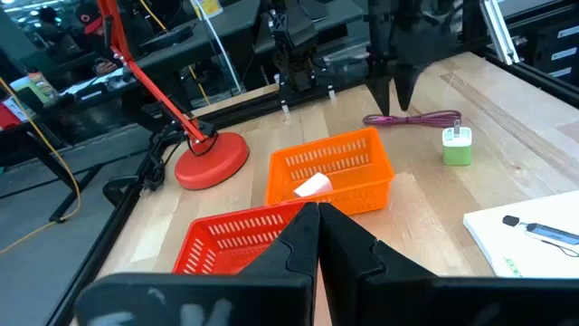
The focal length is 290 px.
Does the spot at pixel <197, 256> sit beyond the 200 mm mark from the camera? yes
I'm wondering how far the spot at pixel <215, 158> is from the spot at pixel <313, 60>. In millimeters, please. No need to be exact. 293
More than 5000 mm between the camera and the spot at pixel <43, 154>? no
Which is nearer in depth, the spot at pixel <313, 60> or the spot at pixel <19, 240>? spot at pixel <313, 60>
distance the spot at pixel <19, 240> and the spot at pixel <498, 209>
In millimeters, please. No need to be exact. 2995
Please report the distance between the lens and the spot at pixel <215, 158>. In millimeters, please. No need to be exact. 536
